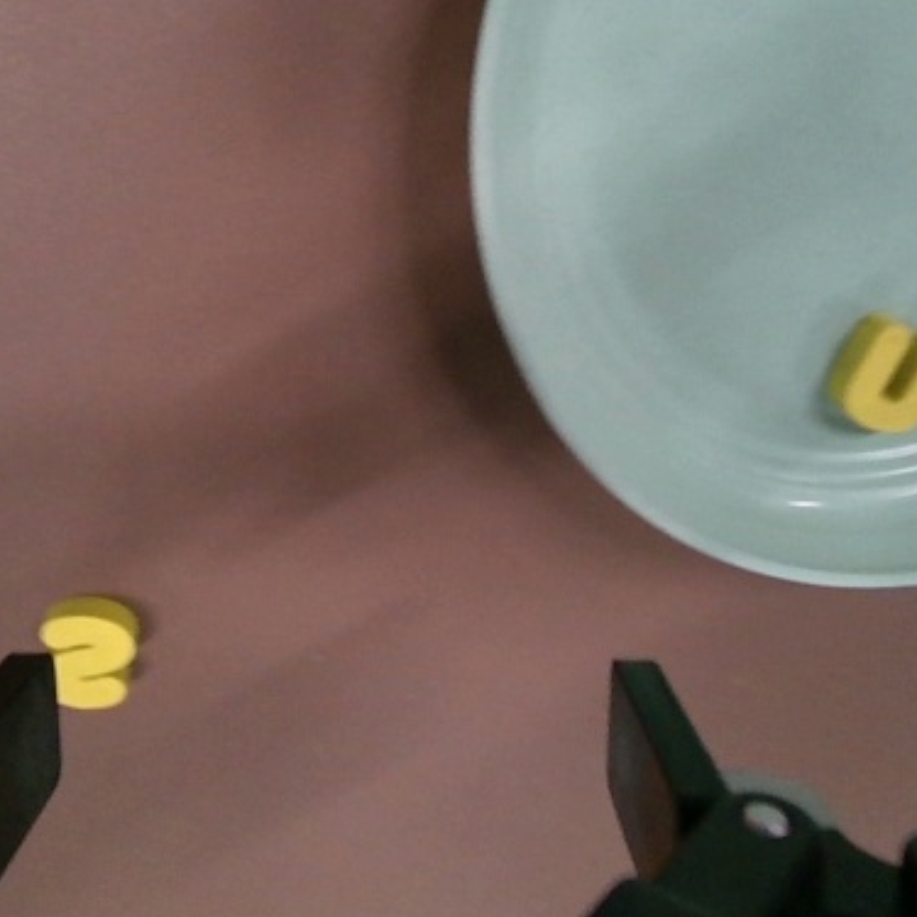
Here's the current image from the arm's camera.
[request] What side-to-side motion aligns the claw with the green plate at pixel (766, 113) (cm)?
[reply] 8.5cm to the right
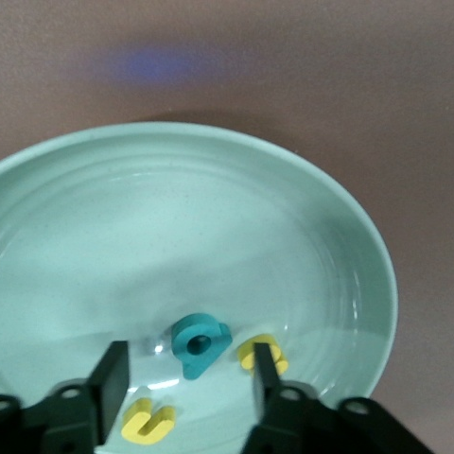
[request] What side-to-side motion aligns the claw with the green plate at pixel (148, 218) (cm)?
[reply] 1.6cm to the left
